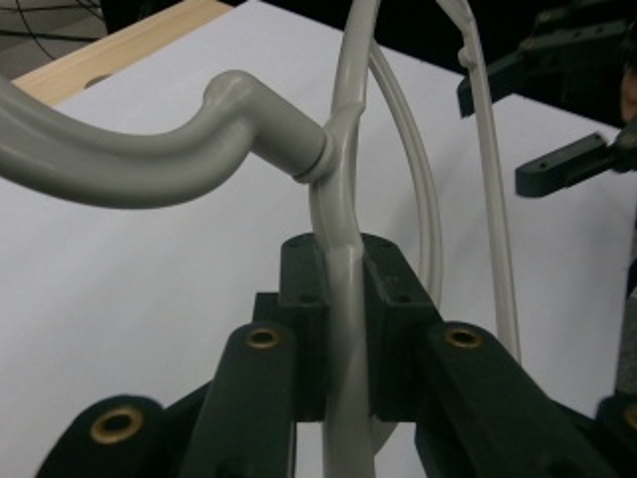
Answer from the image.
[INFO] viewer distance to point (x=405, y=365): 7.8 centimetres
[INFO] viewer distance to point (x=391, y=128): 43.3 centimetres
[INFO] viewer distance to point (x=562, y=34): 24.3 centimetres
[INFO] viewer distance to point (x=94, y=52): 48.0 centimetres
[INFO] viewer distance to point (x=331, y=405): 8.3 centimetres
[INFO] viewer distance to point (x=562, y=176): 21.1 centimetres
[INFO] point (x=550, y=56) camera distance: 24.2 centimetres
